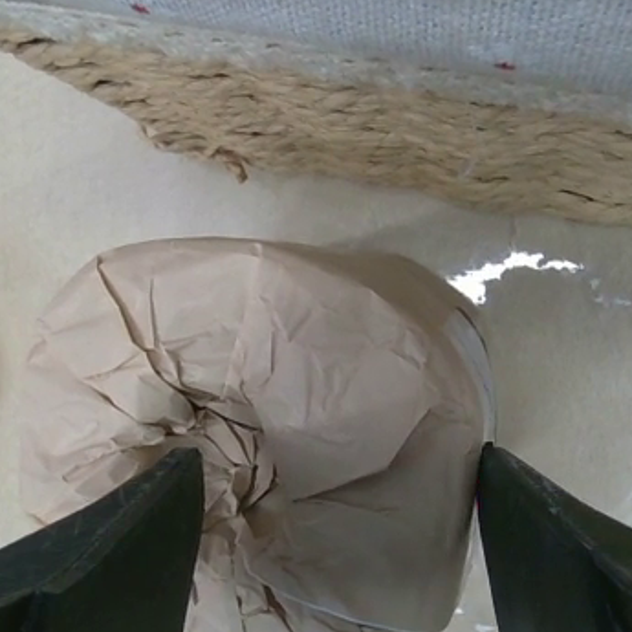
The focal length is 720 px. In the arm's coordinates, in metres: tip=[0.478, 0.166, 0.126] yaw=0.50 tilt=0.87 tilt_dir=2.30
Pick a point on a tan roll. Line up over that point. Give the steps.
Tan roll: at (294, 422)
Where the gripper would land: (337, 464)
Gap right in the picture ≈ -0.004 m
Gap up in the picture ≈ 0.010 m
Picture right, in the arm's axes = (cos(yaw), sin(yaw)) = (cos(0.50), sin(0.50)) = (0.878, 0.479)
Picture up, in the arm's axes = (-sin(yaw), cos(yaw)) = (-0.479, 0.878)
Move = gap right × picture right + gap up × picture up = -0.004 × (0.878, 0.479) + 0.010 × (-0.479, 0.878) = (-0.008, 0.007) m
Target = tip + move = (0.478, 0.166) + (-0.008, 0.007) = (0.470, 0.173) m
Length of the move = √((-0.008)² + 0.007²) = 0.011 m
Lined up before moving (within 0.02 m)? 0.011 < 0.02, so yes
